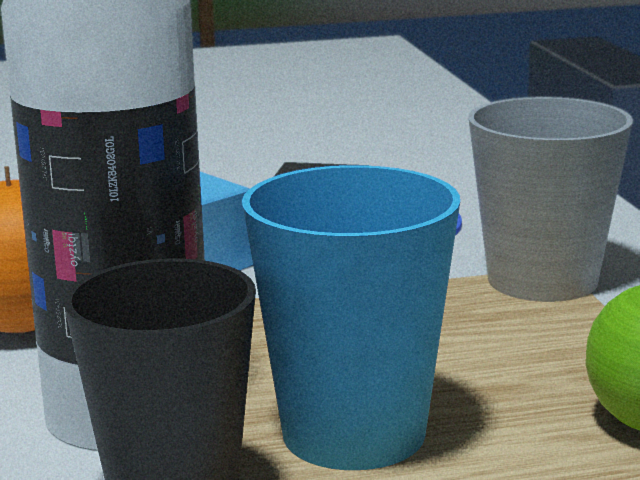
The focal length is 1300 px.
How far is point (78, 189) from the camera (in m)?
0.518
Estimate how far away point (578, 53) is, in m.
2.730
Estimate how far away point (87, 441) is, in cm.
56.0
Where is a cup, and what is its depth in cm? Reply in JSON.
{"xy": [352, 305], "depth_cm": 50.3}
